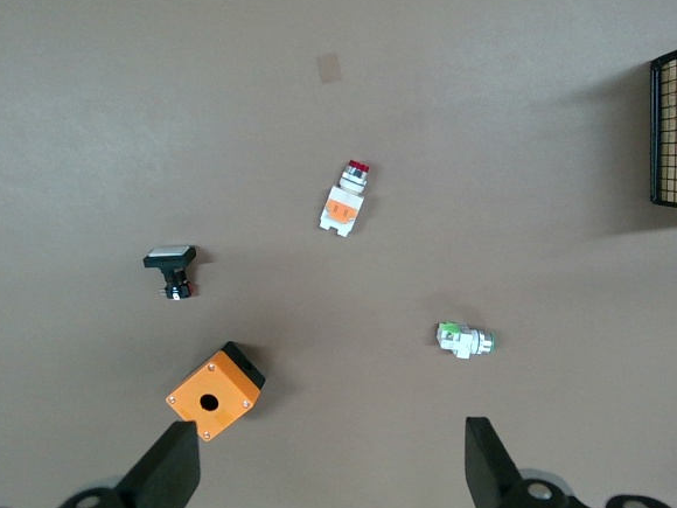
- the orange block at (221, 390) from gripper fingertips: 385 millimeters.
